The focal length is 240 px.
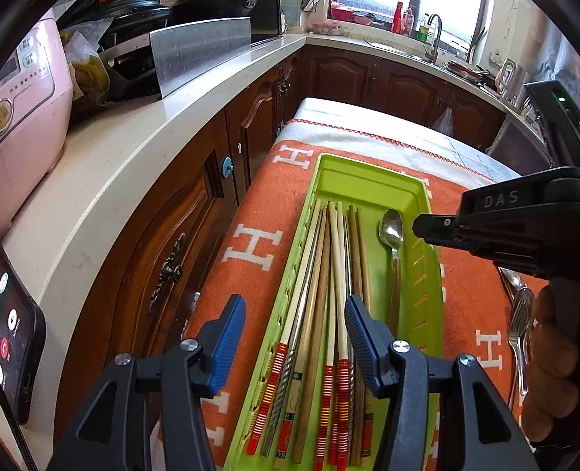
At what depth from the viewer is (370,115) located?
426 millimetres

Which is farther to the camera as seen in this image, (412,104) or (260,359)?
(412,104)

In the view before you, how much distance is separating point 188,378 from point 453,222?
0.538ft

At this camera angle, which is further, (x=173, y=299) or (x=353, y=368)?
(x=173, y=299)

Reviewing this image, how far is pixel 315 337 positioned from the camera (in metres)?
0.162

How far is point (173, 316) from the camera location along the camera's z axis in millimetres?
281

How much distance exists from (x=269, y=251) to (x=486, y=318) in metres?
0.243

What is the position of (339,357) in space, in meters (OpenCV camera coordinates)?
(0.036, 0.089, 0.153)

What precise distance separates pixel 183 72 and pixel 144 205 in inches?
7.52

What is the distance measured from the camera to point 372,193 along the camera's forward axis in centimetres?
24.6

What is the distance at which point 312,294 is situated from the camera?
0.180 meters

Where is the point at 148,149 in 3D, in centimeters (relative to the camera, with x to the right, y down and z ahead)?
(-11.5, -7.1, 15.7)

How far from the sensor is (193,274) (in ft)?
1.091

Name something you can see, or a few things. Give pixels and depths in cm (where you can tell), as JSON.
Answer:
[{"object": "phone", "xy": [10, 346]}, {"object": "pale counter", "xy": [102, 181], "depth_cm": 12.4}, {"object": "fork", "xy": [521, 319]}, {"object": "pink rice cooker", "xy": [21, 116]}, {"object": "green tray", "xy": [369, 169], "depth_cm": 23.0}, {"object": "metal spoon", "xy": [391, 229], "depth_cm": 22.1}]

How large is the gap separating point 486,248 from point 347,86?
3.530 feet

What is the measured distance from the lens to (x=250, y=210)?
23.9 centimetres

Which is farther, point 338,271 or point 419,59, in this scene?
point 419,59

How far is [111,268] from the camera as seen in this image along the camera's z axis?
0.157 metres
